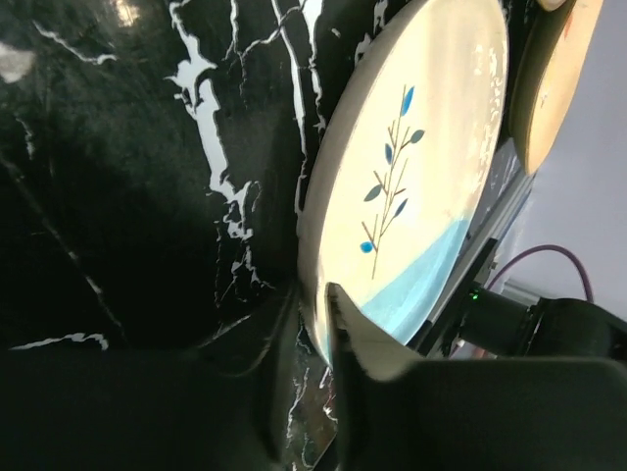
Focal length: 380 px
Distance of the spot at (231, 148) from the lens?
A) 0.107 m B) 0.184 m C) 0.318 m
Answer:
A) 0.107 m
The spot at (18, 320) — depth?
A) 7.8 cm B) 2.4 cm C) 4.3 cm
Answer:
A) 7.8 cm
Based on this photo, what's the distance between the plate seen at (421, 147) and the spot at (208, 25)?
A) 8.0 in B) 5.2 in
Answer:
B) 5.2 in
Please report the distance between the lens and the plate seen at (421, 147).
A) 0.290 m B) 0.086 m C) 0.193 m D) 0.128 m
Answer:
C) 0.193 m
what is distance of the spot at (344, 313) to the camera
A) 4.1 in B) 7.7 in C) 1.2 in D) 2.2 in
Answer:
A) 4.1 in
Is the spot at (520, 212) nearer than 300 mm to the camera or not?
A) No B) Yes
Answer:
A) No
